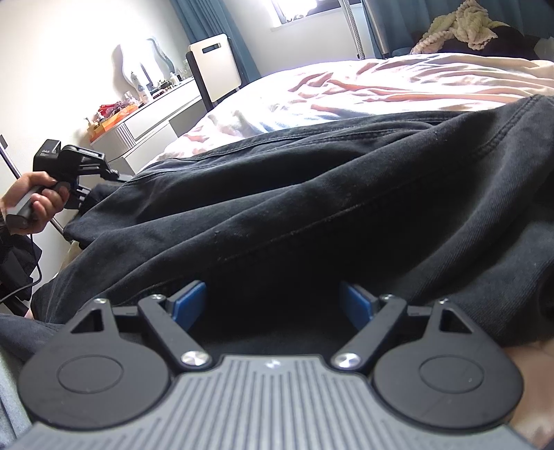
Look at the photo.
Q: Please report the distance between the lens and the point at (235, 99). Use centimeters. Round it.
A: 62 cm
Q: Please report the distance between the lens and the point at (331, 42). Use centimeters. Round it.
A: 138 cm
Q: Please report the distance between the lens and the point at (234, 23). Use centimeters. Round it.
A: 154 cm
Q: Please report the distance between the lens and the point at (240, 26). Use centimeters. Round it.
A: 156 cm
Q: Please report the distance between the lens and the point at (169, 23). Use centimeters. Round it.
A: 147 cm
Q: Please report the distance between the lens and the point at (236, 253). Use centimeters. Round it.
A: 13 cm
